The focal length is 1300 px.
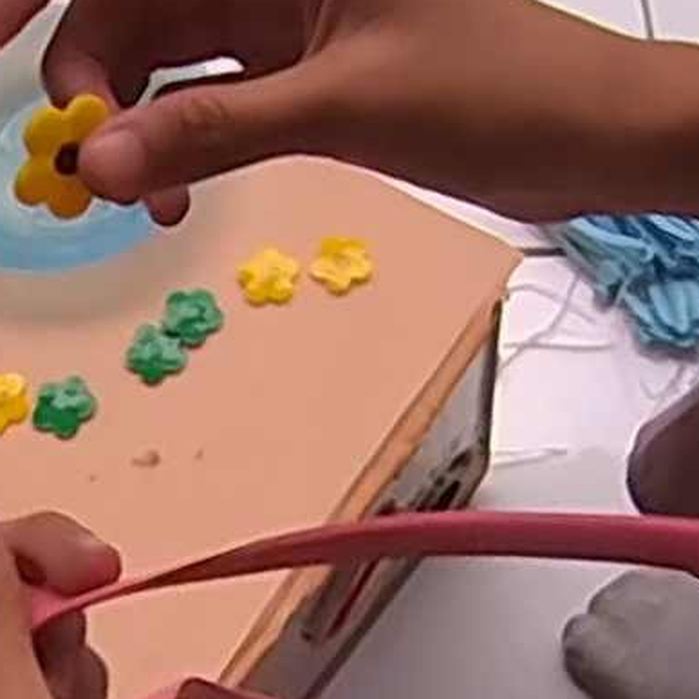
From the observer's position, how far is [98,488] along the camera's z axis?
492mm

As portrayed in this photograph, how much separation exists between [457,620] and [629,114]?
1.606 feet

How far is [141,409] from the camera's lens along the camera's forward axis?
50.5cm

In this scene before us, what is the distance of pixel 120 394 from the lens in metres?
0.508

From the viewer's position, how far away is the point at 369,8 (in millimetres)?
237

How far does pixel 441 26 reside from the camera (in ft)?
0.778

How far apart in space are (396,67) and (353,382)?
274 mm

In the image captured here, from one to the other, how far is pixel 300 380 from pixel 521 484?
26.4cm

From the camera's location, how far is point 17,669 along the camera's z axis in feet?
0.798

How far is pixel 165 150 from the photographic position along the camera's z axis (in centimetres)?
23.9

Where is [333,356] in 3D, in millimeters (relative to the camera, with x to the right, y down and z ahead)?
(-6, 2, 506)

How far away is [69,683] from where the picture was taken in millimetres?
264

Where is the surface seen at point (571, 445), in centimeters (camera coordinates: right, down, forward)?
(12.3, 5.1, 73.2)

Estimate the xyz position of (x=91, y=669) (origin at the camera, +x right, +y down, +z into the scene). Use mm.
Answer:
(-51, 62, 270)

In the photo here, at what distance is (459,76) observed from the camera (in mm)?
236
